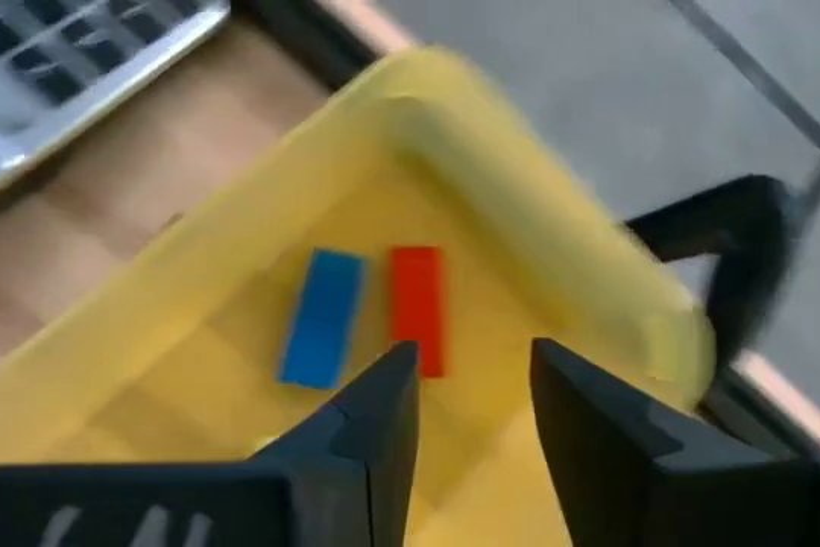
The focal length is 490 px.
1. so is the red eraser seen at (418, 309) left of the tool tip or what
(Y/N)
Y
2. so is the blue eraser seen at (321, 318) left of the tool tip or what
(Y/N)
Y
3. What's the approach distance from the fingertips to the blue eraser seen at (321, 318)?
6.1 cm
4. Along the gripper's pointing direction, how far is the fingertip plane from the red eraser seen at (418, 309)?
6.8 cm
